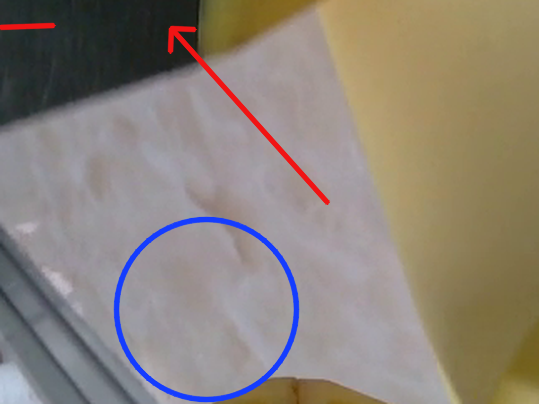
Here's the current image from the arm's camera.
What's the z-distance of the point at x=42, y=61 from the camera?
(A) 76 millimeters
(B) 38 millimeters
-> A
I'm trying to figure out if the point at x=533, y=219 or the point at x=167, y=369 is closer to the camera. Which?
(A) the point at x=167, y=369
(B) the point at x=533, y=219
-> B
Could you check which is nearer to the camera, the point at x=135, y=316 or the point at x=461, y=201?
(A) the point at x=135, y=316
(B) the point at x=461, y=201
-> B
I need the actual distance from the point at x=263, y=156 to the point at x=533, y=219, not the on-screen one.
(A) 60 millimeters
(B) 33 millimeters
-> A
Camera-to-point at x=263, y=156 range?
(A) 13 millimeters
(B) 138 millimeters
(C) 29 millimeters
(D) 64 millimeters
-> B
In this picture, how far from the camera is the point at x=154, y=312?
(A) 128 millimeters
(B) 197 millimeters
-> B
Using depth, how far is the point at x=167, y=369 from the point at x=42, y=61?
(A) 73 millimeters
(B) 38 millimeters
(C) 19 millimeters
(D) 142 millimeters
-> D
